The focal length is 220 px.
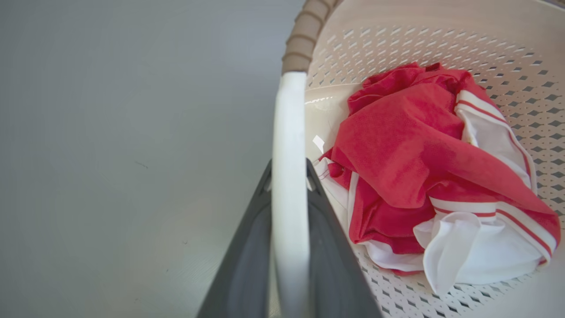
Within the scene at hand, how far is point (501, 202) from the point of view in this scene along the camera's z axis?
0.557 feet

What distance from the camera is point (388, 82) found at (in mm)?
211

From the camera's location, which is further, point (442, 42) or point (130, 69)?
point (130, 69)

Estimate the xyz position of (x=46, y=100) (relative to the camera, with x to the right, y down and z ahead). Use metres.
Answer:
(-0.296, -0.065, 0.257)

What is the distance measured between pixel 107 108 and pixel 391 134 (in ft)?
1.032

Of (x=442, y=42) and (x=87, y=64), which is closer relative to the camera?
(x=442, y=42)

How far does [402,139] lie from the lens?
170mm

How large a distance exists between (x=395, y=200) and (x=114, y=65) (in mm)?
354

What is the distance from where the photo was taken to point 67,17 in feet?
0.873

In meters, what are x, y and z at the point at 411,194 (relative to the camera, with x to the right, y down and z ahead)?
(0.110, 0.036, 0.180)

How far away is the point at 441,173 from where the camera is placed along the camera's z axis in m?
0.181

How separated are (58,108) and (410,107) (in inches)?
15.41

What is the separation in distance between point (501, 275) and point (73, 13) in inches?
21.85

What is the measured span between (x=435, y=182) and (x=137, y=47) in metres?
0.367

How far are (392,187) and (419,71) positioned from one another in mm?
118

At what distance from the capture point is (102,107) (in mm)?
257

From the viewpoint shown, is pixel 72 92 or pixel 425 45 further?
pixel 72 92

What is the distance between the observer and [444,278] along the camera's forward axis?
170 mm

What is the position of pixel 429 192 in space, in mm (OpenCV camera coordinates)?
(134, 37, 192)

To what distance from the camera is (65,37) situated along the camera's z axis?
0.265 m

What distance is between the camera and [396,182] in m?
0.176
